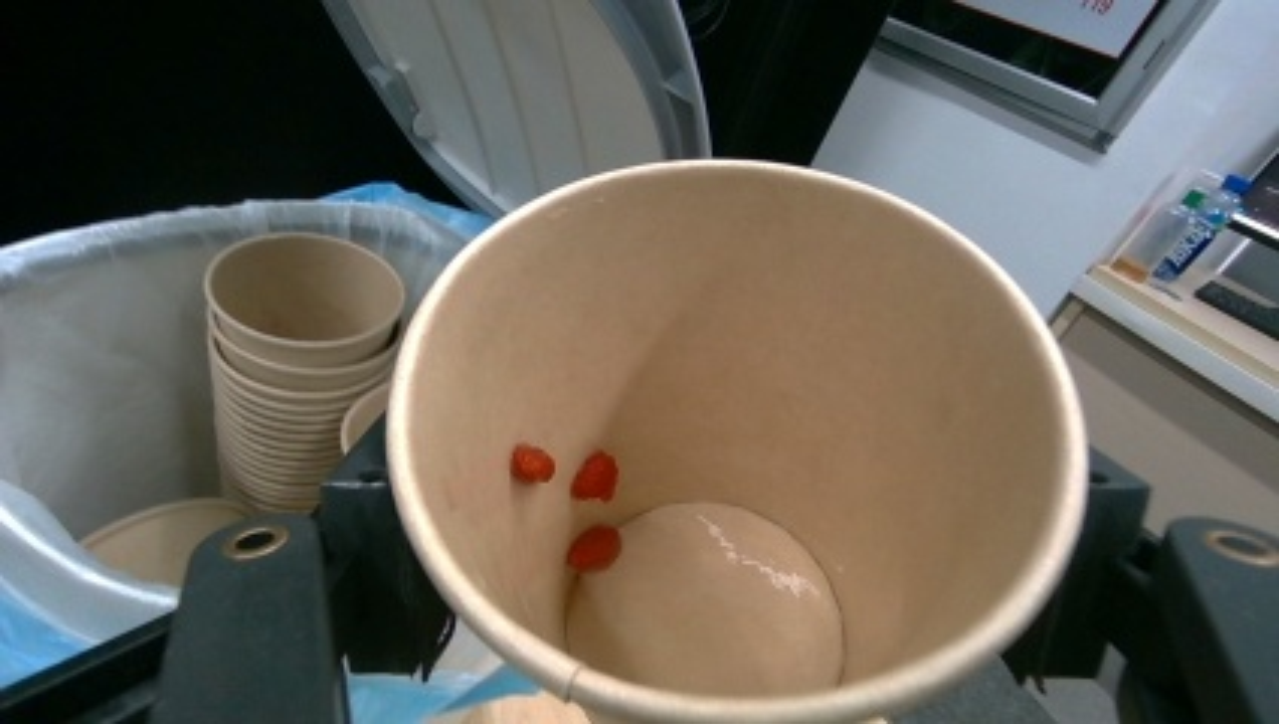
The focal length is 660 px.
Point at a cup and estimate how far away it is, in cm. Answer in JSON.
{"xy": [740, 438], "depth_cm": 14.2}
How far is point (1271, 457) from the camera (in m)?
1.050
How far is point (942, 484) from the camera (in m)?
0.089
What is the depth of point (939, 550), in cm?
8.7
